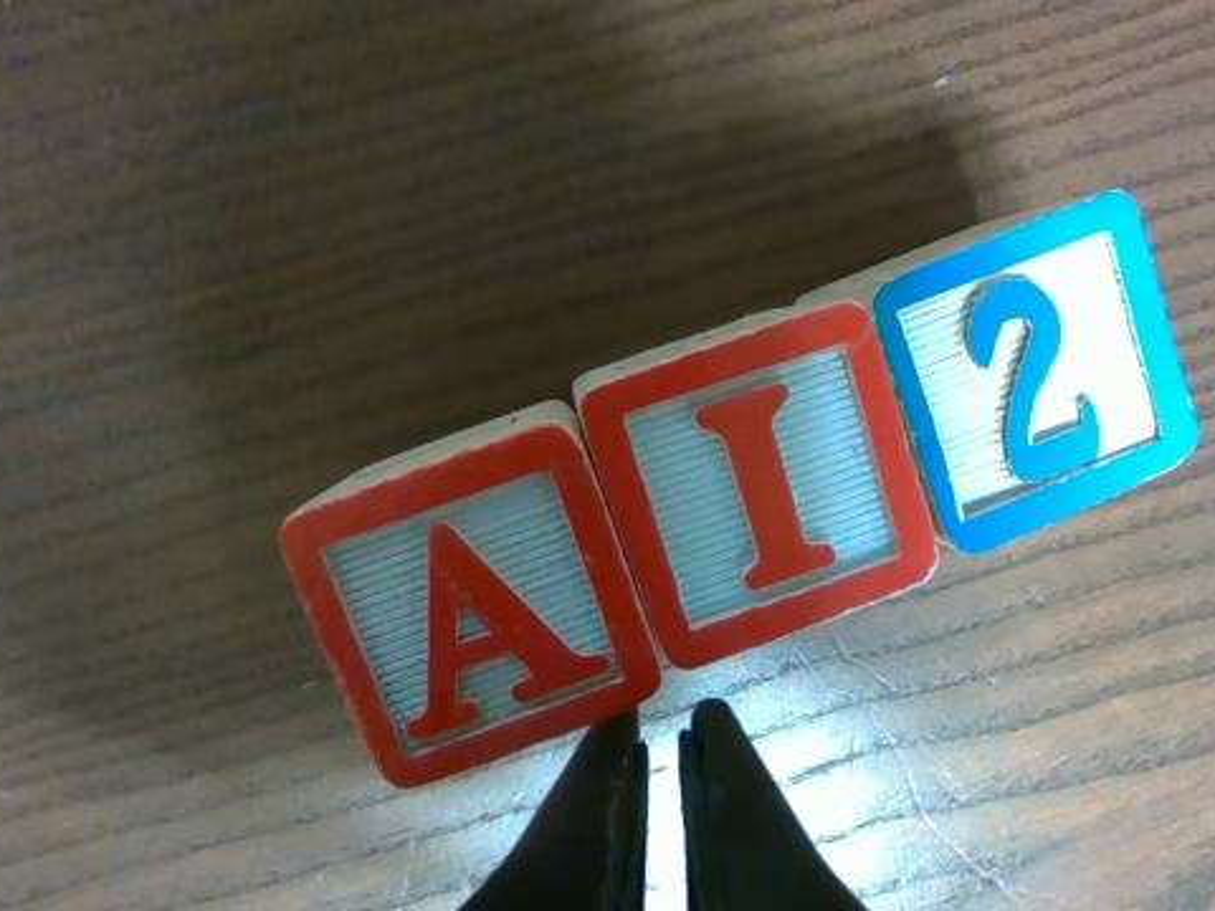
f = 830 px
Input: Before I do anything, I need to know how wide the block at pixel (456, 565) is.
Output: 1.2 inches
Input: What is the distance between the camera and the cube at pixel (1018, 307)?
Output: 3.2 inches
